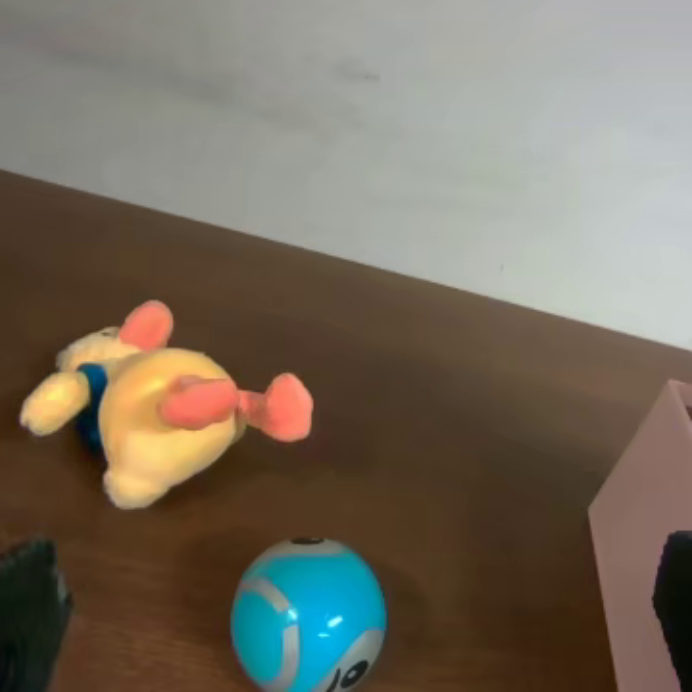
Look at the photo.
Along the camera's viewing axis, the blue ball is 0.22 metres out.
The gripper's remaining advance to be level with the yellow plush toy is 0.17 metres.
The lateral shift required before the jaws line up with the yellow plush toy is 0.09 metres to the left.
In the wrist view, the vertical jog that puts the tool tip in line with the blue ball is 0.10 metres down.
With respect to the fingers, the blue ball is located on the left.
